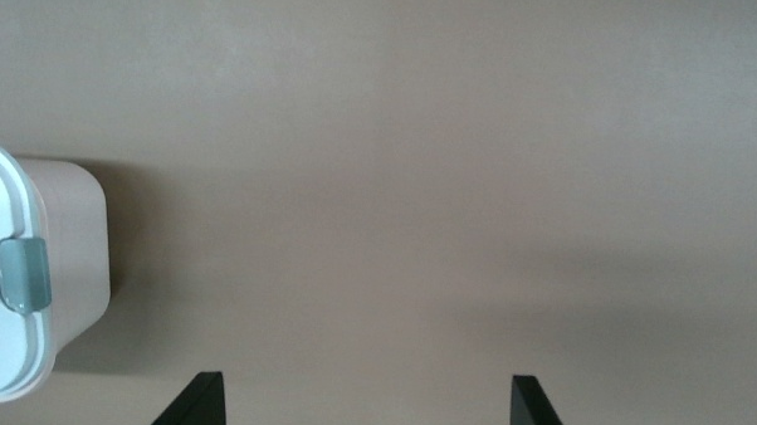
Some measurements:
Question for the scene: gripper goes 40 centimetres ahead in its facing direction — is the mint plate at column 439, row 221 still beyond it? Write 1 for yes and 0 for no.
Not in frame
